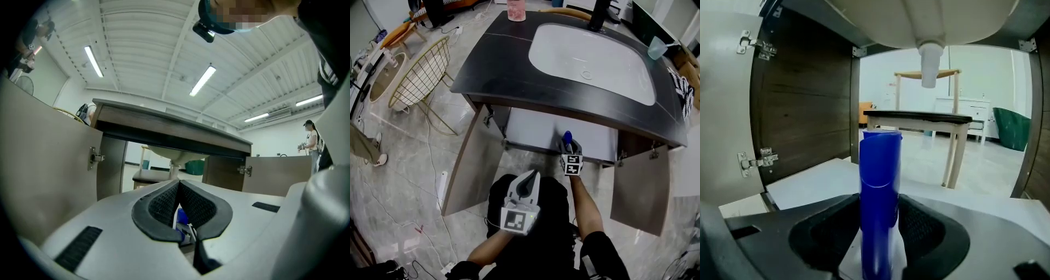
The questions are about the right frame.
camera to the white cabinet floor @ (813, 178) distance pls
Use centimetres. The depth is 32.9 cm.
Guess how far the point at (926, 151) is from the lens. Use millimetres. Depth: 1309 mm.
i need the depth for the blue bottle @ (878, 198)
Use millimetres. Around 89 mm.
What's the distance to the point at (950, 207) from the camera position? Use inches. Maybe 8.2 in.
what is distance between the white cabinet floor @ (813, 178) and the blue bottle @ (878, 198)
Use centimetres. They're about 31.0 cm apart.
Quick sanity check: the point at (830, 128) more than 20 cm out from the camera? yes
